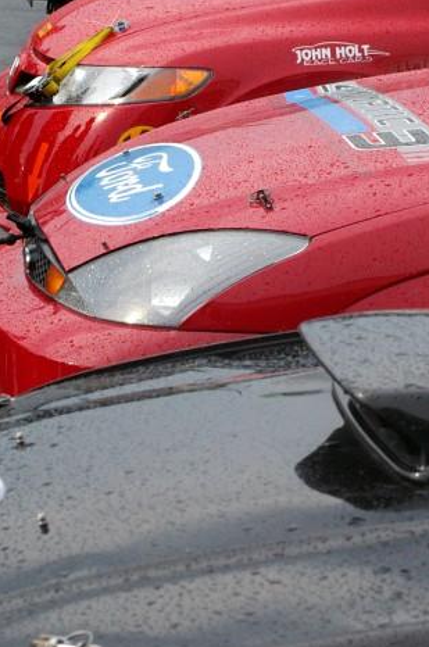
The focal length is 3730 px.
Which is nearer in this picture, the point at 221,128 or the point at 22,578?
the point at 22,578

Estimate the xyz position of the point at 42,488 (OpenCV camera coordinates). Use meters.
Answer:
(-0.24, 0.23, 5.29)

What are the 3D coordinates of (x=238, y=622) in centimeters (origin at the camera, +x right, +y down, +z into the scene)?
(3, 34, 423)

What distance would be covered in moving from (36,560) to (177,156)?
457cm

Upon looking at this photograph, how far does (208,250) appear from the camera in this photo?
843 centimetres

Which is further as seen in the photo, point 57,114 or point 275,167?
point 57,114

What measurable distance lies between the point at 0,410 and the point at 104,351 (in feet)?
6.10

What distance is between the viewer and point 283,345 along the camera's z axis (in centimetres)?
648

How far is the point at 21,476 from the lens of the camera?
5.42 meters

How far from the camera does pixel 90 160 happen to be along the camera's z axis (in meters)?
11.1

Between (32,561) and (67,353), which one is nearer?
(32,561)

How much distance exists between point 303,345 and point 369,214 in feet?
6.22

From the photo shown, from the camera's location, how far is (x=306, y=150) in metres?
8.96

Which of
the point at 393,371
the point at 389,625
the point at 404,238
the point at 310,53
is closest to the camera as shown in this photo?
the point at 389,625

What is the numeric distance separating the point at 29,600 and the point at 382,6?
756cm

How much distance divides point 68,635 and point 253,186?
447 cm

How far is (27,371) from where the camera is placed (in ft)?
27.7

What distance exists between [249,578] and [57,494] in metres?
0.82

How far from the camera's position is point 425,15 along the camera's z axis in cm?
1196

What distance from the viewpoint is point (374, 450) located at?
498 centimetres

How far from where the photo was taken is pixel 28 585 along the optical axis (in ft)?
15.2

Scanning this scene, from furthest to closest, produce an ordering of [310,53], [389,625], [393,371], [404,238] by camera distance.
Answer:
[310,53] → [404,238] → [393,371] → [389,625]

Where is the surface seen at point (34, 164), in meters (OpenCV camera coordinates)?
(-0.58, -0.51, 11.91)
